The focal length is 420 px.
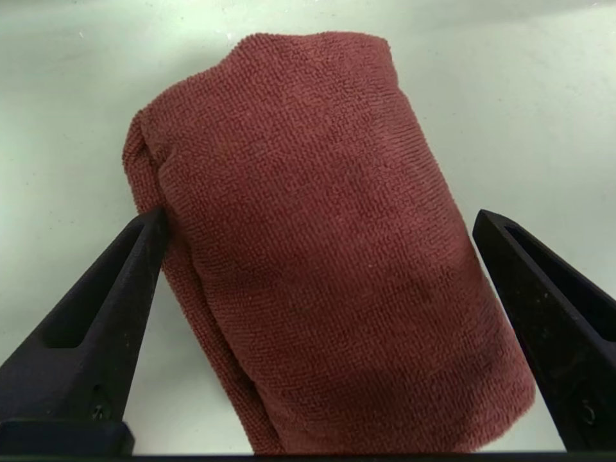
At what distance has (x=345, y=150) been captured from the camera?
0.10 m

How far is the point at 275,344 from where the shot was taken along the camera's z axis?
106 mm

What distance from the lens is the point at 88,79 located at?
14.7 cm

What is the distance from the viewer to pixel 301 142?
0.10 meters

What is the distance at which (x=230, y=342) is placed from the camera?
11.6 cm

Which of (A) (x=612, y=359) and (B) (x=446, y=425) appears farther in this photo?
(B) (x=446, y=425)

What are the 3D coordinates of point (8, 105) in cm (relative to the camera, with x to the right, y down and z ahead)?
(-10.9, -4.6, 14.4)

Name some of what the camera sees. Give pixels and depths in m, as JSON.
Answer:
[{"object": "towel", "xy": [328, 256], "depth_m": 0.100}]

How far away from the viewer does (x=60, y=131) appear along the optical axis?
0.481 feet

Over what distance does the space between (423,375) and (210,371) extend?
0.09 m

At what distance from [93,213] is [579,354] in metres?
0.15

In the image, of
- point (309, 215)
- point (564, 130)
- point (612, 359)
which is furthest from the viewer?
point (564, 130)

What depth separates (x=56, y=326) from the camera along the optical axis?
76 millimetres

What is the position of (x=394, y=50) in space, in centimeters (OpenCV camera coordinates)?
(3.3, -7.0, 16.2)

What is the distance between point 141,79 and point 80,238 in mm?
63

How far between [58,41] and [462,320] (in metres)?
0.16

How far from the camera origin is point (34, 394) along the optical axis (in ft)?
0.20

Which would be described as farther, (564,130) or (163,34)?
(564,130)
